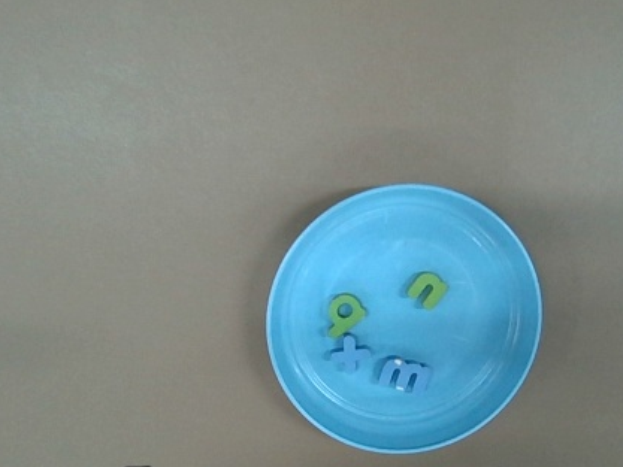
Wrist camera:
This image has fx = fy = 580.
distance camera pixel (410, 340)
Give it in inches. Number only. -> 16.9
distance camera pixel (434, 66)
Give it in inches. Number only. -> 16.3
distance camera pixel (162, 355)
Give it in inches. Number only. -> 17.0
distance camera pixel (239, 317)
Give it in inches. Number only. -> 16.9
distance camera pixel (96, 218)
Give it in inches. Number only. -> 16.5
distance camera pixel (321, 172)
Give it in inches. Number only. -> 16.5
